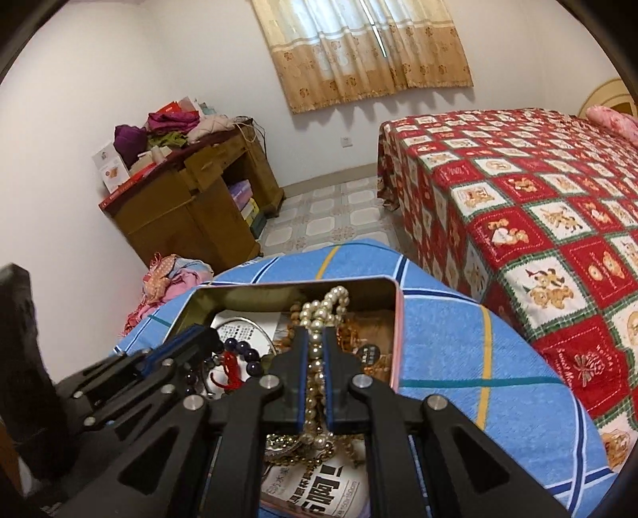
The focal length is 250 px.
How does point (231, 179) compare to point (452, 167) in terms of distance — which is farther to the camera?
point (231, 179)

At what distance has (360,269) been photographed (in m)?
0.237

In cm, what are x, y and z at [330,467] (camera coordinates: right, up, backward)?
(1.2, -12.0, -11.5)

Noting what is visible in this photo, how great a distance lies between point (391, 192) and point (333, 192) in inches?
29.22

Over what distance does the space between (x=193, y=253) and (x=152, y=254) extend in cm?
30.0

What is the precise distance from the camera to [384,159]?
1098 mm

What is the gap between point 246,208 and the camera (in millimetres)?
1538

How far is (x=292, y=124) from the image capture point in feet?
5.580

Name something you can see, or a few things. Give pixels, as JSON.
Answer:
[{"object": "pearl necklace", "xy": [327, 305]}]

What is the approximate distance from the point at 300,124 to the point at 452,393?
2.023 meters

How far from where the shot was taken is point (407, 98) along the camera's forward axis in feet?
4.729

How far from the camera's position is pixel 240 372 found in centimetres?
18.4

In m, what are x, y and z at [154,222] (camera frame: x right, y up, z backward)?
(-0.774, 0.243, -1.010)

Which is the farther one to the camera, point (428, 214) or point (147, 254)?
point (147, 254)

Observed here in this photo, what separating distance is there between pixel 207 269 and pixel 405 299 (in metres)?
1.091

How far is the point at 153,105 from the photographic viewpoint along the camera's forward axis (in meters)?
1.250

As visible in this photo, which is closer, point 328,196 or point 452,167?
point 452,167

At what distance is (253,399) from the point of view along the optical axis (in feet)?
0.224
